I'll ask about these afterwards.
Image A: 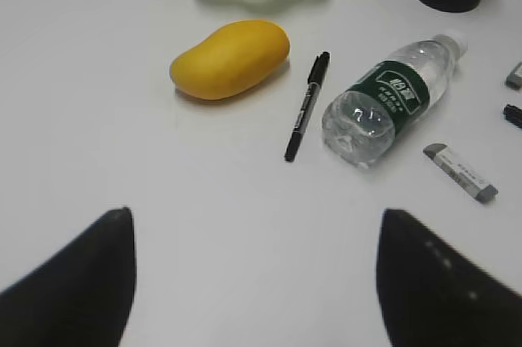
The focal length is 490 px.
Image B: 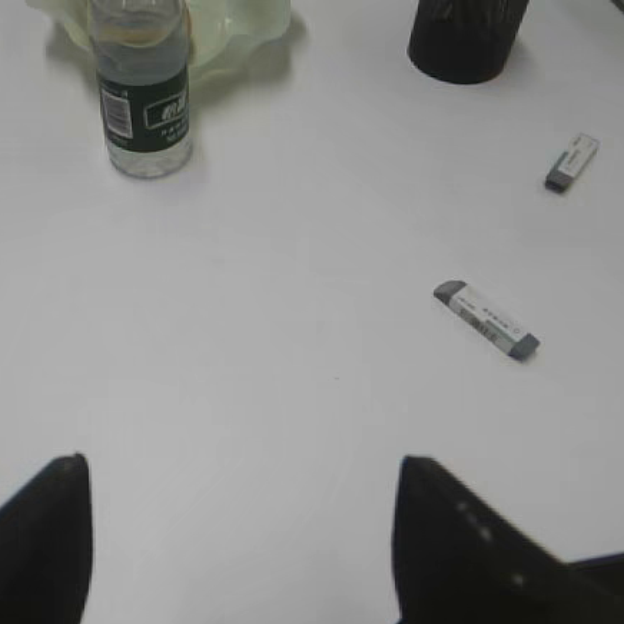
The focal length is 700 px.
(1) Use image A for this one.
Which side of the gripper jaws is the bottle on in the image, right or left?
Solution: Right.
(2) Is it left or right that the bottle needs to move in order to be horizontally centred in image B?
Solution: Right.
